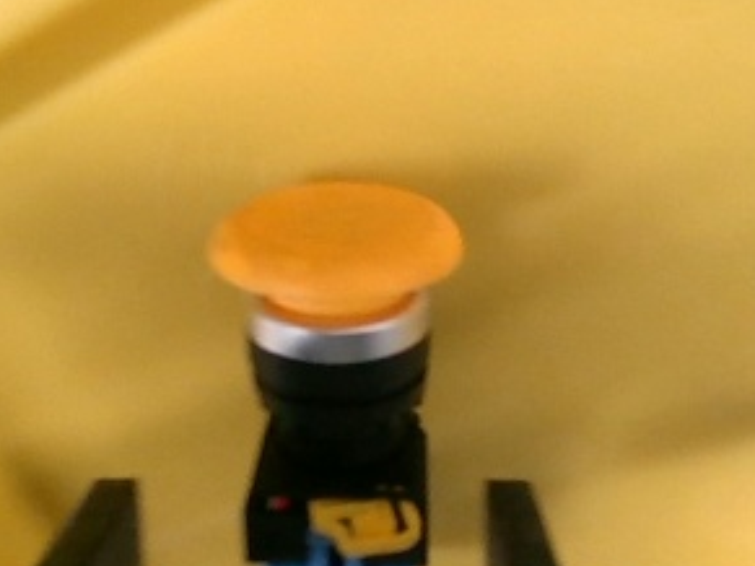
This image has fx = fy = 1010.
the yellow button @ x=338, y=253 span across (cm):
3.7
